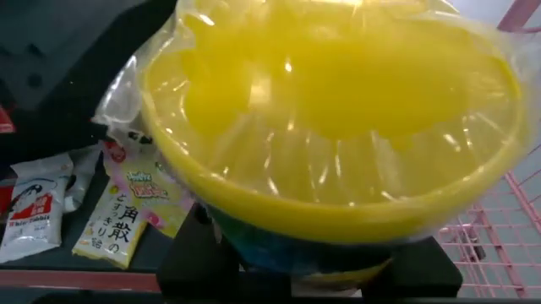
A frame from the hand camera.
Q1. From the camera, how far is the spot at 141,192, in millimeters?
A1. 439 mm

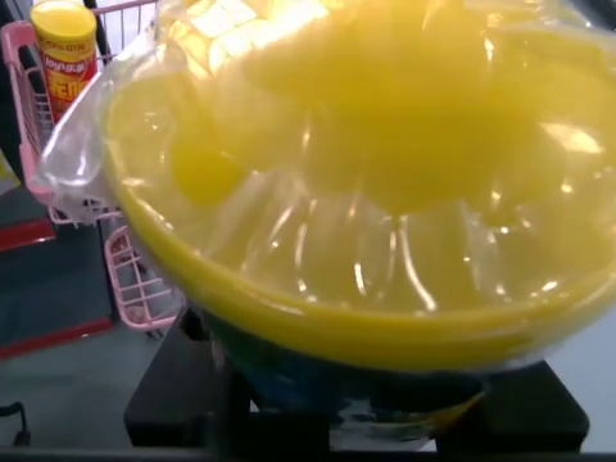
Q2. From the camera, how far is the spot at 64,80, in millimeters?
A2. 527 mm

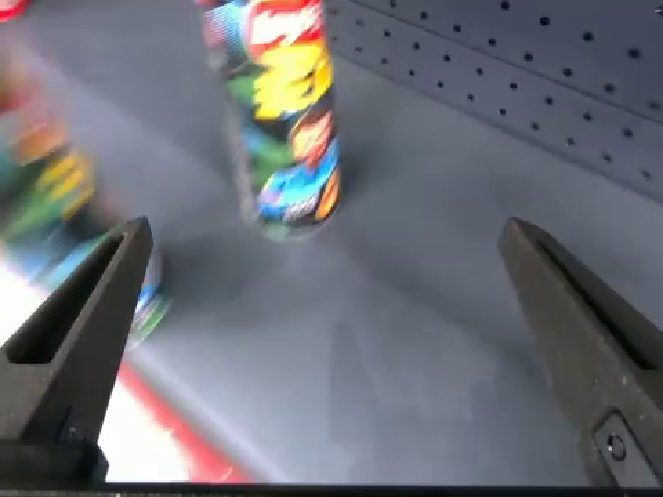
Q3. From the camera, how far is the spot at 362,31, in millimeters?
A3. 359 mm

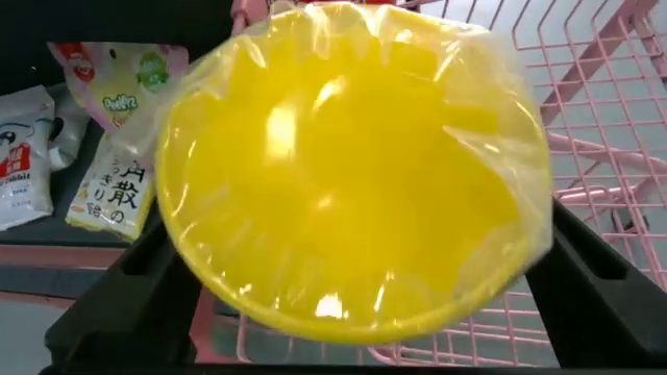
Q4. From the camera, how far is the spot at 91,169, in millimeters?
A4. 477 mm

